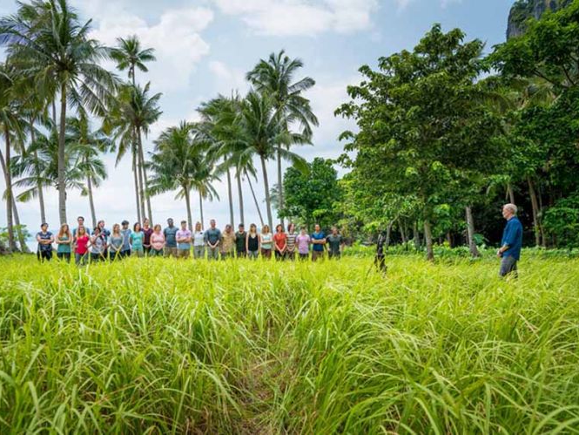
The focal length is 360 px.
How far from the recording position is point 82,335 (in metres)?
2.40

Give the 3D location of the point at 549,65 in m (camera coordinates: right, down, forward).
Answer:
(7.64, -4.45, 10.70)

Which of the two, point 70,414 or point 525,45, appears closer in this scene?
point 70,414

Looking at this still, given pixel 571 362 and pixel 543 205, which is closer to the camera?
pixel 571 362

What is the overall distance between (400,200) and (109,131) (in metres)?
17.1

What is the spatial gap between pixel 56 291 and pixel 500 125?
1168cm

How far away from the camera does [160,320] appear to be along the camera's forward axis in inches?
113

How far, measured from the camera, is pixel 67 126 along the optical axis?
28.7 metres

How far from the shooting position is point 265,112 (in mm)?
23418

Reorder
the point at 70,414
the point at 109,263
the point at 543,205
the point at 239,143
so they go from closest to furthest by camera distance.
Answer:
the point at 70,414, the point at 109,263, the point at 239,143, the point at 543,205

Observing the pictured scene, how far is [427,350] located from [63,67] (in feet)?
68.8

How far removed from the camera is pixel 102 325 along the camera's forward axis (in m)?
2.42

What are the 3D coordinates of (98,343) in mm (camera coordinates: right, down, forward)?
(-1221, 801, 2250)

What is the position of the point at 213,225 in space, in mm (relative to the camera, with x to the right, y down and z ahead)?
(-2288, 236, 10677)

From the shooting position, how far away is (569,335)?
10.2 feet

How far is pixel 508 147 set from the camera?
34.0 feet

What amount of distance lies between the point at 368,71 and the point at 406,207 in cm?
483

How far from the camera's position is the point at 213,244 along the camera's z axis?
10.7 metres

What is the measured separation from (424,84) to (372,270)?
310 inches

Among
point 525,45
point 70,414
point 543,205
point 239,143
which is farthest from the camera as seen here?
point 543,205

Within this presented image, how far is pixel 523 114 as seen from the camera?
35.6 ft

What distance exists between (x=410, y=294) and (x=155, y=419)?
2851 millimetres

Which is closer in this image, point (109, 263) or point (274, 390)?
point (274, 390)
